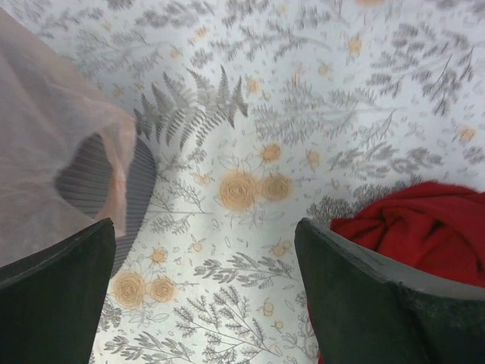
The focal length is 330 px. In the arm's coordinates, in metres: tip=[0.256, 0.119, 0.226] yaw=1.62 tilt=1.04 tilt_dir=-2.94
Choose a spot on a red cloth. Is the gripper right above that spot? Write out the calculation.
Red cloth: pixel (445, 227)
Going straight down, the gripper lands at: (256, 230)
Gap right in the image ~ 0.150 m
Gap up in the image ~ 0.000 m
Image right, in the arm's axes = (cos(yaw), sin(yaw)) = (cos(1.62), sin(1.62)) = (-0.049, 0.999)
Image up, in the arm's axes = (-sin(yaw), cos(yaw)) = (-0.999, -0.049)
Move = gap right * image right + gap up * image up = 0.150 * (-0.049, 0.999) + 0.000 * (-0.999, -0.049) = (-0.007, 0.150) m
Goal = tip + move = (0.256, 0.119) + (-0.007, 0.150) = (0.249, 0.269) m
Length of the move = sqrt((-0.007)**2 + 0.150**2) = 0.150 m
Lined up (within 0.02 m)? 0.150 >= 0.02, so no
